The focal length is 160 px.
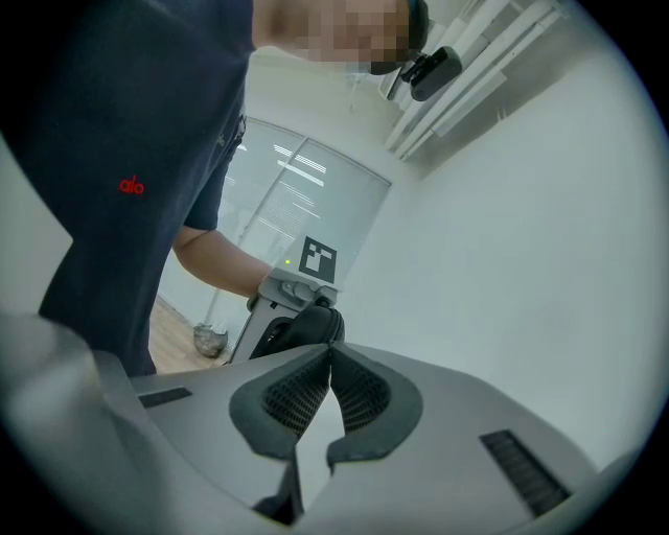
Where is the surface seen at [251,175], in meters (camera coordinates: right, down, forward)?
(-0.884, -0.990, 1.482)

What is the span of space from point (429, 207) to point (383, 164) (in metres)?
0.855

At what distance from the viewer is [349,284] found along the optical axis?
5.280 ft

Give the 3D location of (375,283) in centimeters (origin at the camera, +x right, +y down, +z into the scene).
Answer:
(39.7, 16.5, 142.6)

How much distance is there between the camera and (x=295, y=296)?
0.177m

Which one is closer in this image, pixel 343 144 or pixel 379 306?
pixel 379 306

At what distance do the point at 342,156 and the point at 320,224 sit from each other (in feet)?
2.780

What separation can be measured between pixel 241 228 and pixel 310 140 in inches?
49.44

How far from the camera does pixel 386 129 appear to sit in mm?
1615

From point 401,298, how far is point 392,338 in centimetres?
26.2

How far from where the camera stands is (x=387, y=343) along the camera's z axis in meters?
0.848

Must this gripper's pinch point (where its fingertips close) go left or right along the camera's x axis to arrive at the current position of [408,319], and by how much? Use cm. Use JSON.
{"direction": "right", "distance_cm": 42.4}

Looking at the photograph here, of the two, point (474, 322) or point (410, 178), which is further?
point (410, 178)

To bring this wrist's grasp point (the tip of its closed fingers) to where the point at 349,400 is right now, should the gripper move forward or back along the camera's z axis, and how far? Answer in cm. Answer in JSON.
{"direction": "back", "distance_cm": 2.9}

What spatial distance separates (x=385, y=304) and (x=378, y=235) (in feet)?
2.645

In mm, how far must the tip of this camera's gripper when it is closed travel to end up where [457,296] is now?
731

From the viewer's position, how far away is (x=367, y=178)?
5.338 feet

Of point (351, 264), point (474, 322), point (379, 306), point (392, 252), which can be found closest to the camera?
point (474, 322)

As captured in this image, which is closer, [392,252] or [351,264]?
[392,252]

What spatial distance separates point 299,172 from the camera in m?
1.541

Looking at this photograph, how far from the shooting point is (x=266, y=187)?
1508 millimetres

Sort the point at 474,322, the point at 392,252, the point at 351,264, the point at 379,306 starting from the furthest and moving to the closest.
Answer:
the point at 351,264, the point at 392,252, the point at 379,306, the point at 474,322

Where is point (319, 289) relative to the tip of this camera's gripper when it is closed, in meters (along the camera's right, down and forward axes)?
(-0.009, -0.024, 0.081)

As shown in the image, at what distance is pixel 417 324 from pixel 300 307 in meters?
0.753

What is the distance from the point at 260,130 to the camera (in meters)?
1.455

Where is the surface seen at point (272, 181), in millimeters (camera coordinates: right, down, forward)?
(-640, -899, 1512)

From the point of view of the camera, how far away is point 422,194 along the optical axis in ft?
4.630
